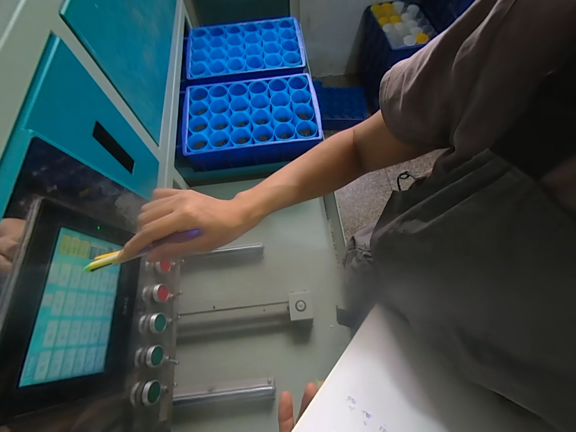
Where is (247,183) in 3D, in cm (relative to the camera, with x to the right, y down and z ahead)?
(-13.8, -10.9, 88.5)

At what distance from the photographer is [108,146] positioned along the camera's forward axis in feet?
1.421

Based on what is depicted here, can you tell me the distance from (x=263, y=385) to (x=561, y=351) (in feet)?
2.020

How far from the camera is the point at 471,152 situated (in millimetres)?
188

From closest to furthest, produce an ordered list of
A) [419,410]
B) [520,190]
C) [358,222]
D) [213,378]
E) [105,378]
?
[520,190] < [419,410] < [105,378] < [213,378] < [358,222]

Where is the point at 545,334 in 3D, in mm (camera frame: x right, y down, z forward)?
(178, 82, 181)

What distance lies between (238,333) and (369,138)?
0.605m

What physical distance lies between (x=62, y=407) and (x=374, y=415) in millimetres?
308

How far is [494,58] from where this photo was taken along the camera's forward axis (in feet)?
0.540

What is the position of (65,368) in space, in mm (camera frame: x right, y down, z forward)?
(-228, 156, 268)

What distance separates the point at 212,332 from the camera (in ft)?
2.308

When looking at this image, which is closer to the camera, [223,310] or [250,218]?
[250,218]

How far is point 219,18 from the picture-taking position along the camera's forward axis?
1.487 meters

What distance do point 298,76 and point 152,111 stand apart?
479 millimetres

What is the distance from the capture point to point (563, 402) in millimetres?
171

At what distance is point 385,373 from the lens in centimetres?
29.3

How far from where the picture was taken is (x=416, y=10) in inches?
54.65

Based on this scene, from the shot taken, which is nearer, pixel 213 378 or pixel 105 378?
pixel 105 378

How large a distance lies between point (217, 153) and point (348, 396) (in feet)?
2.190

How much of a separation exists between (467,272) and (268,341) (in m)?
0.592

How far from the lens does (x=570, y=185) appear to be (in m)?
0.151

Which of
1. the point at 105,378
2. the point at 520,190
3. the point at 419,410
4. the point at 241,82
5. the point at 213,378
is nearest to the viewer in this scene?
the point at 520,190
